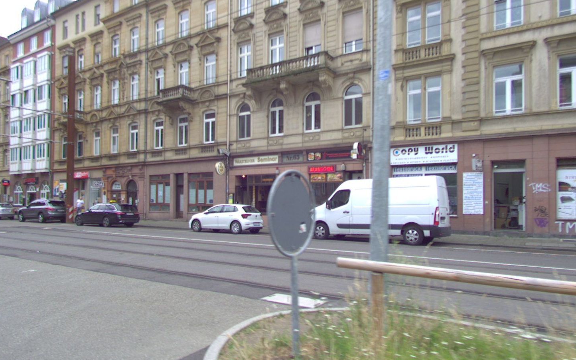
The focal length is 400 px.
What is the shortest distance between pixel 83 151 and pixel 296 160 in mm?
21696

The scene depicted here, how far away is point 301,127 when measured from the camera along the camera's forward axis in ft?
74.5

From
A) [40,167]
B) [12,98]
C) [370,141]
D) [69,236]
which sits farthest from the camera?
[12,98]

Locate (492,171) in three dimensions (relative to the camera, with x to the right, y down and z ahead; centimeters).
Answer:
(867, -34, 1755)

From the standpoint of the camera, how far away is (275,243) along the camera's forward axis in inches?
536

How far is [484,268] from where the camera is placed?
8741 mm

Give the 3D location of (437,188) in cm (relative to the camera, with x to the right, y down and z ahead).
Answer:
(517, 29, 1415)

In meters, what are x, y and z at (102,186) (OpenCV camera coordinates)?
(-15.22, 0.51, 31.80)

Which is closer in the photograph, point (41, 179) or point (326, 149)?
point (326, 149)

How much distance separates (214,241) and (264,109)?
11.7m

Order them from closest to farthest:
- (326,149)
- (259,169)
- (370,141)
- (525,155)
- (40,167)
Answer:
(525,155)
(370,141)
(326,149)
(259,169)
(40,167)

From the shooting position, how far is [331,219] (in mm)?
16095

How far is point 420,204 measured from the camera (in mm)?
14362

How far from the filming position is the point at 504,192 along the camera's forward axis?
2242cm

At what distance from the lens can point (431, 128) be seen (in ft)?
62.3

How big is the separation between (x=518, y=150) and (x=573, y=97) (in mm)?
4417

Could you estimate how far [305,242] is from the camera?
14.4 m

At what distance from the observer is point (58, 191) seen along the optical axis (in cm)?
3582

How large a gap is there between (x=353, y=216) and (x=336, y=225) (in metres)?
0.79

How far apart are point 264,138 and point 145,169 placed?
35.8ft

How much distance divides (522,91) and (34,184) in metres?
40.9

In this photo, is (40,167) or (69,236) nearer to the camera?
(69,236)

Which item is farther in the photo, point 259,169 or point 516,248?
point 259,169
